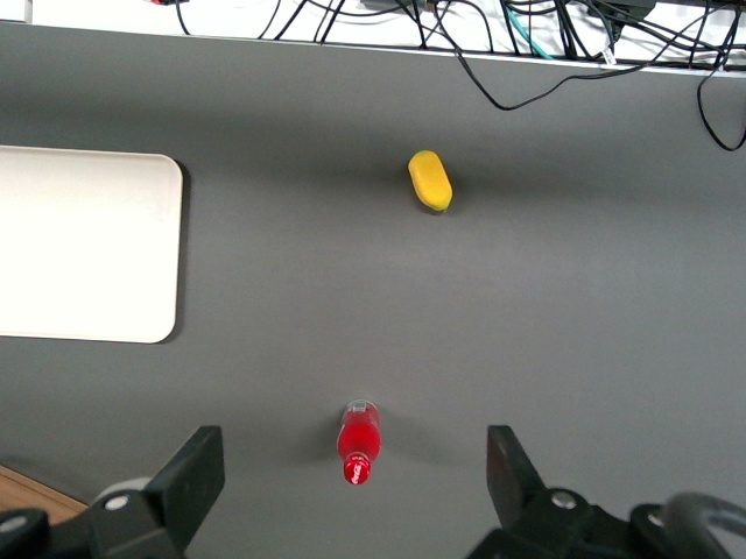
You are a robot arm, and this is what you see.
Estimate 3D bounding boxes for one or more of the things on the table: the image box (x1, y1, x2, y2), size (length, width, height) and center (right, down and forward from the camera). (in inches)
red bottle: [337, 401, 381, 484]; [1.9, 1.5, 7.4]; [-0.6, 7.5, 21.9] in

